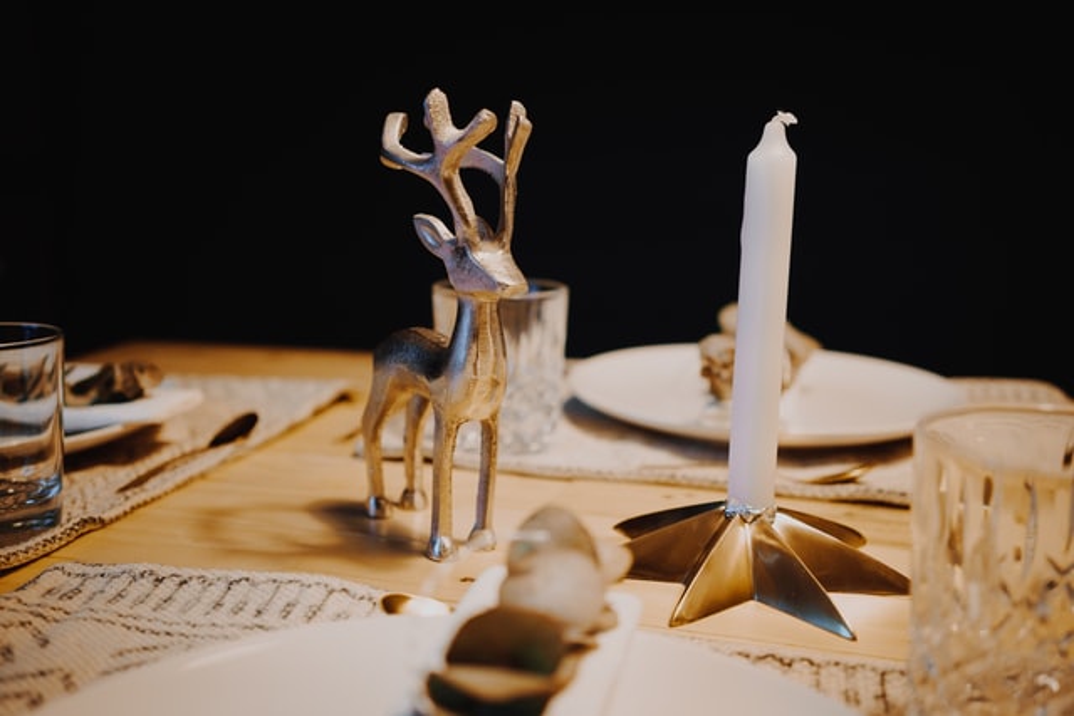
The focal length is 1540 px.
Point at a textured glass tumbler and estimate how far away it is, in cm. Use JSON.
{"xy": [522, 363], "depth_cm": 92.3}
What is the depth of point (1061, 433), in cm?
63.6
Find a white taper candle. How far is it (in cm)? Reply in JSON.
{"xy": [762, 317], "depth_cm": 73.6}
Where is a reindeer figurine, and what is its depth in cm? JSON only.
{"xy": [474, 334], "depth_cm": 73.0}
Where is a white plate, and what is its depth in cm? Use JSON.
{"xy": [806, 404], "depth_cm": 100.6}
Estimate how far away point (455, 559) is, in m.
0.740
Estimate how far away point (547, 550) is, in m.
0.546
